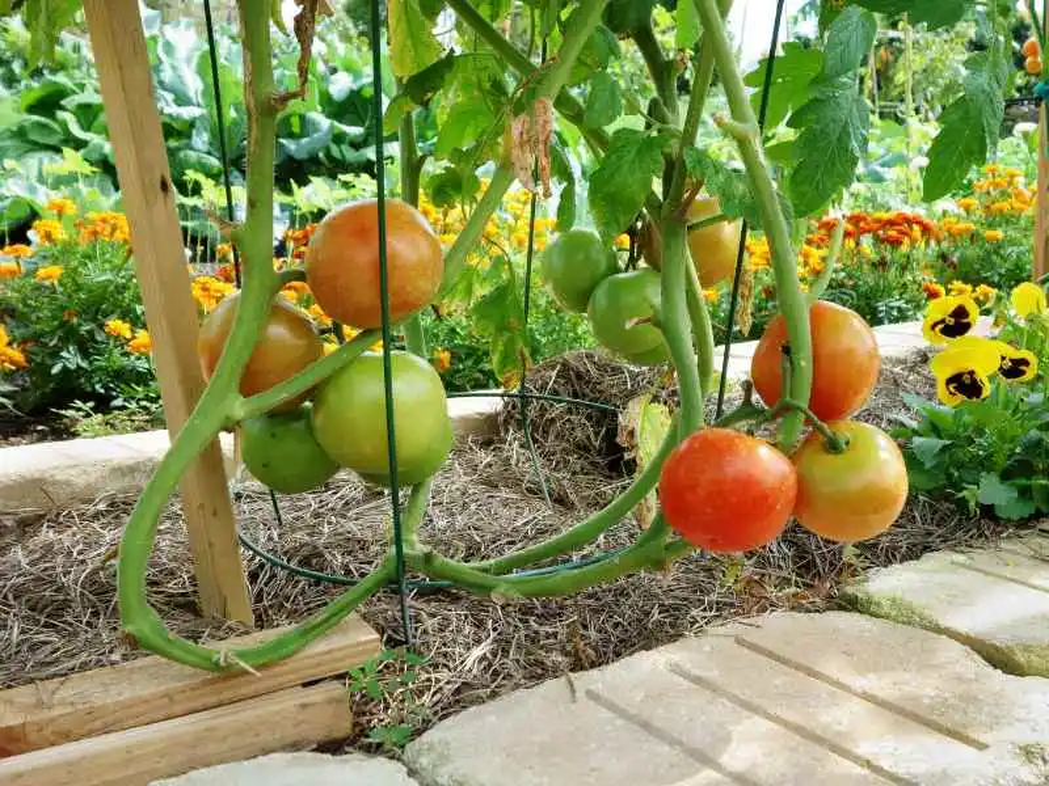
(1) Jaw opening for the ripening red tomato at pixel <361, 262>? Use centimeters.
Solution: 7.1cm.
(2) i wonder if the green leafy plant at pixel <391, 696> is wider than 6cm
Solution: No.
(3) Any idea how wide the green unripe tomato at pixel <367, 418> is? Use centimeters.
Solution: 7.1cm.
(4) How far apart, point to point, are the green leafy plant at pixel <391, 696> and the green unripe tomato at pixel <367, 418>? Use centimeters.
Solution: 20.4cm.
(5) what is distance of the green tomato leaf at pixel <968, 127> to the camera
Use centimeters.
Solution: 82.0cm.
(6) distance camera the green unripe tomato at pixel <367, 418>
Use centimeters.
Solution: 87.1cm.
